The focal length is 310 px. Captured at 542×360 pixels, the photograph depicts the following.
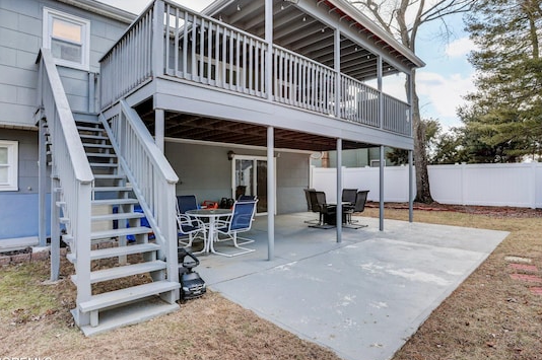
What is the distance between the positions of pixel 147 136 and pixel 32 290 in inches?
95.1

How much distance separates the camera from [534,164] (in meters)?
11.7

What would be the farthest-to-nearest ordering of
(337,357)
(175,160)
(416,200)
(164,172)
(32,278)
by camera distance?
(416,200) → (175,160) → (32,278) → (164,172) → (337,357)

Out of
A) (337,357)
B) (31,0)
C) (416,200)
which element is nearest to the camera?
(337,357)

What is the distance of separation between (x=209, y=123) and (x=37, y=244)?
3880 millimetres

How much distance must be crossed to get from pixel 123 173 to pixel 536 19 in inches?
614

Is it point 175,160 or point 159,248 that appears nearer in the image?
point 159,248

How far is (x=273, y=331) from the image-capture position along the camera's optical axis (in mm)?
2943

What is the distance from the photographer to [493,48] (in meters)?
12.0

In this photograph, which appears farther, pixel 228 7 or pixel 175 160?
pixel 175 160

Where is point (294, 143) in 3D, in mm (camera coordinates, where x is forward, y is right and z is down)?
(10272, 797, -1243)

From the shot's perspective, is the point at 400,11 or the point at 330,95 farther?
the point at 400,11

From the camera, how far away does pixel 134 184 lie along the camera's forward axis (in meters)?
4.27

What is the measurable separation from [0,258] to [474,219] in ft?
39.6

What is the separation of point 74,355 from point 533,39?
16.3m

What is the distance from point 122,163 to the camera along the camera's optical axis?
184 inches

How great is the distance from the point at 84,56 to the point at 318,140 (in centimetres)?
609

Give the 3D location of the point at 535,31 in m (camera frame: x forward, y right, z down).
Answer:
(11.56, 10.22, -5.75)

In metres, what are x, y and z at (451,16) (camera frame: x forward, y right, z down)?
(14.65, 8.81, -8.02)

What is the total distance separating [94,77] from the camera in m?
6.57

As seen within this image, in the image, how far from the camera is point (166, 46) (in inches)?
160

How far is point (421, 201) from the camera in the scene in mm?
14056

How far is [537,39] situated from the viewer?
11.7 meters
